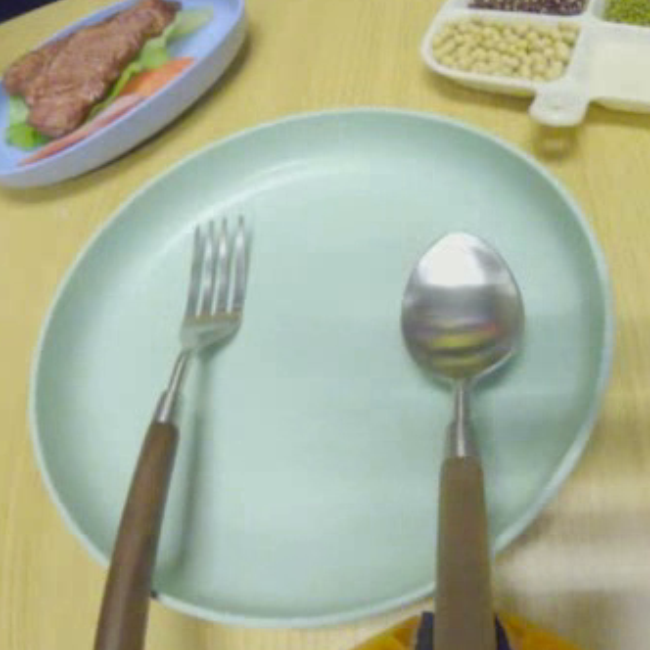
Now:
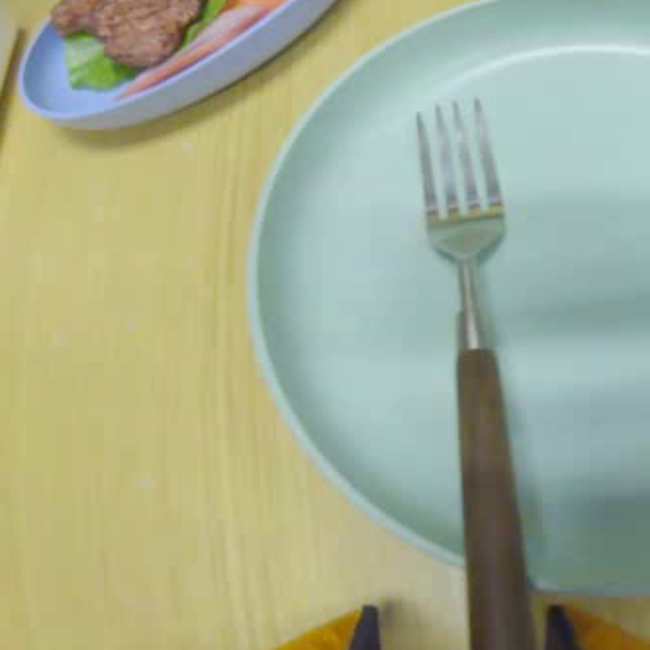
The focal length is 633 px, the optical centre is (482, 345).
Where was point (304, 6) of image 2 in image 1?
[167, 101]
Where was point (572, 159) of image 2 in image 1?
[305, 269]
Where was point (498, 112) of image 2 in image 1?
[262, 227]
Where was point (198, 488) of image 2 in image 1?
[0, 489]
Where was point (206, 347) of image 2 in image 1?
[27, 385]
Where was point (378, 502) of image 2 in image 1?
[77, 516]
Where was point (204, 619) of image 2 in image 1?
out of view
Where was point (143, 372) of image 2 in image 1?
out of view
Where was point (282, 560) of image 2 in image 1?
[37, 552]
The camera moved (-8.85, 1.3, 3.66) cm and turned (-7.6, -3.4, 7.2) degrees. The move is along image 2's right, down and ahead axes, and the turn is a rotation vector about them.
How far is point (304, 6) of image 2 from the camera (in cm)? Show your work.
Match in image 1: (167, 101)
Lens distortion: too large to triangulate
Estimated depth: about 22.6 cm
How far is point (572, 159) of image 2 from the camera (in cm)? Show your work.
Match in image 1: (305, 269)
Lens distortion: too large to triangulate
Estimated depth: about 19.5 cm
